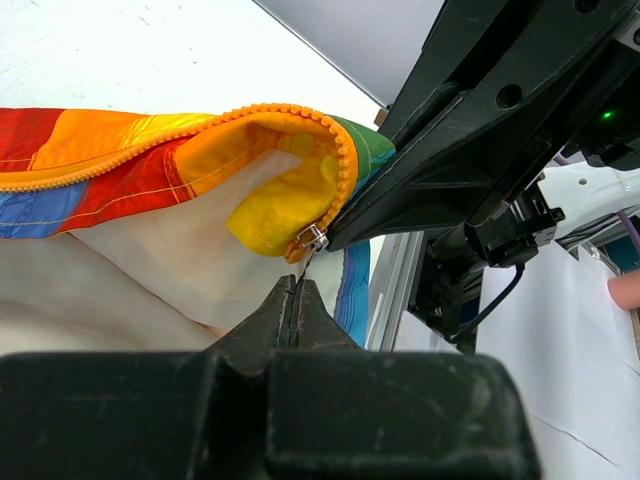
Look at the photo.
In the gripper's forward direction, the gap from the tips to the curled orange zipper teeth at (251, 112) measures 3.2 centimeters.
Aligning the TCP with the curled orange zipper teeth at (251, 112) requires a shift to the left.
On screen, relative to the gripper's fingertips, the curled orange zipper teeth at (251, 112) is higher.
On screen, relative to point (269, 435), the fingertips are higher.
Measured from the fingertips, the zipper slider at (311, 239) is 2.0 centimeters away.
